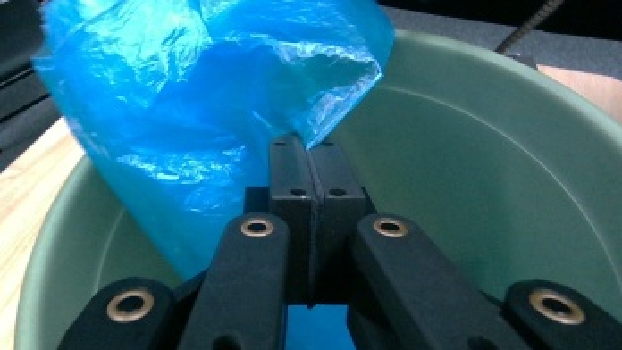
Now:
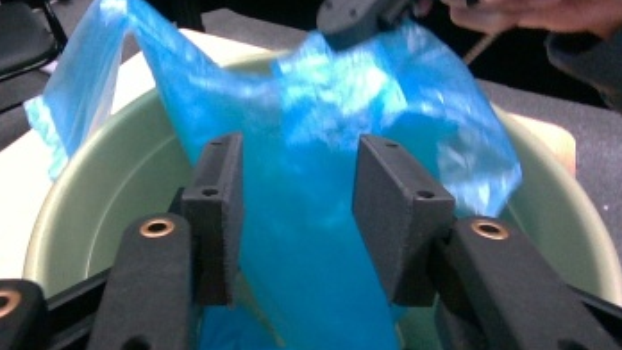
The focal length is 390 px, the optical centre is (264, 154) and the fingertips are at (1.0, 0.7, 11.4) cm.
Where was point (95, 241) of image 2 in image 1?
[106, 254]
